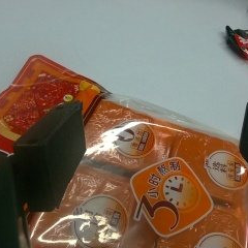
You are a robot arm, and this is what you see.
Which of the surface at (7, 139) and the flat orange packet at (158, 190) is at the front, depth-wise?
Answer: the flat orange packet at (158, 190)
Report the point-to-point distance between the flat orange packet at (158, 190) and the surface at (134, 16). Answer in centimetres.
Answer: 27.4 centimeters
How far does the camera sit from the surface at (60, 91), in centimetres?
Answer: 22.1 centimeters
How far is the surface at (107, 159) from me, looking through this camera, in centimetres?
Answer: 17.2 centimeters
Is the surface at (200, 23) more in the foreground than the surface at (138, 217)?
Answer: no
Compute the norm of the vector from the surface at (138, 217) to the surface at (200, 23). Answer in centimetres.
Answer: 32.5 centimeters
